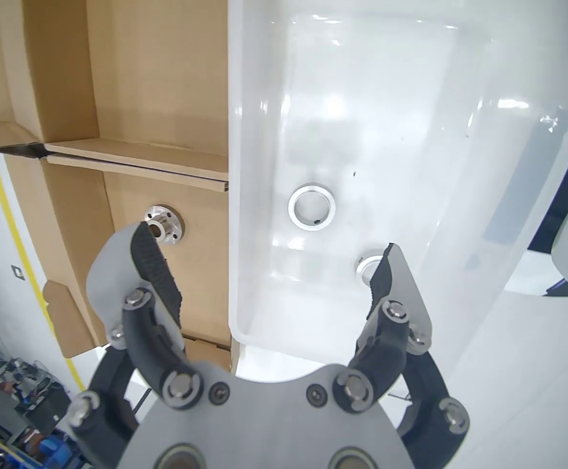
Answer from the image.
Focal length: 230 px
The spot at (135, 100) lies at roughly 23.5 cm from the camera.
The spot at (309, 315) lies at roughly 31.7 cm from the camera.
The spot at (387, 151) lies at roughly 22.1 cm from the camera.
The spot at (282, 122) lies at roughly 22.3 cm from the camera.
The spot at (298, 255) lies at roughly 28.2 cm from the camera.
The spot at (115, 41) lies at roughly 21.2 cm from the camera.
